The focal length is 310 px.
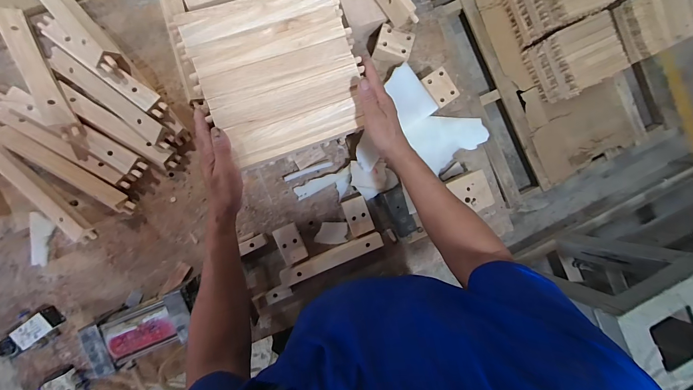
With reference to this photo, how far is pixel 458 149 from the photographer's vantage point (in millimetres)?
697

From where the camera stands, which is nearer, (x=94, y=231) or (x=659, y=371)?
(x=94, y=231)

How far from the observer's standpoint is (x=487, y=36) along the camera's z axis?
144.6cm

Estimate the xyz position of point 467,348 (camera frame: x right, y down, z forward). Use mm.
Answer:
(110, 139, 281)

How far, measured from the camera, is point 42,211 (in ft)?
1.985

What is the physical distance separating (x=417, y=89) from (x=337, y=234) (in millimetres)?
350

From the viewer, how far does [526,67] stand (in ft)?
4.767

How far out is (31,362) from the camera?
0.635m

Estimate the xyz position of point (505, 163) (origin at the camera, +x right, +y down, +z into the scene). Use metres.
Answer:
(0.741, -0.146, 1.448)

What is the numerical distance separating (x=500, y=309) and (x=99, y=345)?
0.660 m

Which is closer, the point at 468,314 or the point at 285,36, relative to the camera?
the point at 468,314

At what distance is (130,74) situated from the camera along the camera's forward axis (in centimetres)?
60.5

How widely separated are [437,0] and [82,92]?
4.757 feet

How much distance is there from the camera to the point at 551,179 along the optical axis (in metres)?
1.500

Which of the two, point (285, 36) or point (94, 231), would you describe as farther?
point (94, 231)

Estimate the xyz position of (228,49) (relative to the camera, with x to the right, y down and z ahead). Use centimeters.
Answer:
(-18.9, -23.2, 49.6)

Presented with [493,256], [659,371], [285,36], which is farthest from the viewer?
[659,371]

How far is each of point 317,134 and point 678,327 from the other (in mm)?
1223

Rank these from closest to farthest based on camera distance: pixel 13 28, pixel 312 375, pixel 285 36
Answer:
pixel 312 375 → pixel 285 36 → pixel 13 28

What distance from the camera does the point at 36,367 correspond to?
638 millimetres

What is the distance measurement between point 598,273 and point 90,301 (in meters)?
1.795

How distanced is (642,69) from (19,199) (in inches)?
92.91

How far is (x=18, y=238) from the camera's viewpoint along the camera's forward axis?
621 millimetres
